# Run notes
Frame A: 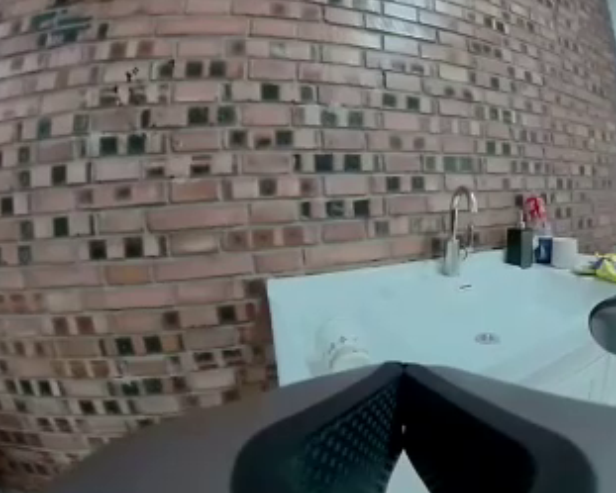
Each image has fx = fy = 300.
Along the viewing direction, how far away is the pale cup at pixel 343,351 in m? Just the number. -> 0.369
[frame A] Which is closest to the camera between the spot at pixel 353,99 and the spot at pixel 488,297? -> spot at pixel 488,297
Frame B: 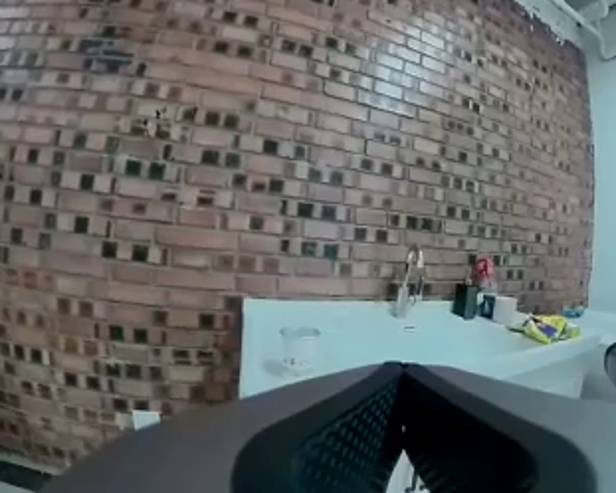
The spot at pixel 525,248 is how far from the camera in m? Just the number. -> 1.147
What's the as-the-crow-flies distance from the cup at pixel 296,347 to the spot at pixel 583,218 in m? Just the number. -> 1.758
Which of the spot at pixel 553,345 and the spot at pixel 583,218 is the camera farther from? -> spot at pixel 583,218
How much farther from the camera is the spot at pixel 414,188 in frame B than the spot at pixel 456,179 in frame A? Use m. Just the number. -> 0.211
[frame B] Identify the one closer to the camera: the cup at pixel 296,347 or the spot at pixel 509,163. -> cup at pixel 296,347
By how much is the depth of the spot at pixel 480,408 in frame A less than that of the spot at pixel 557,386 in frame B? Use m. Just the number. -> 0.566
